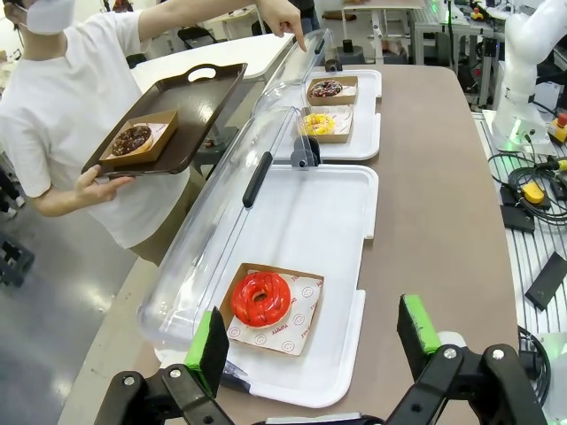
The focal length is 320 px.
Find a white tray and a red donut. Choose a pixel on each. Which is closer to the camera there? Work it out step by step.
White tray: at (315, 214), depth ≈ 60.1 cm
Red donut: at (260, 301), depth ≈ 47.0 cm
Comparison: 47.0 < 60.1
Closer: red donut
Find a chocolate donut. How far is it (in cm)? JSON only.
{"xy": [133, 137], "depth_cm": 54.8}
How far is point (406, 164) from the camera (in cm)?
64.9
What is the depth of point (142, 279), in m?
1.757
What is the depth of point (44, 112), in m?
0.465
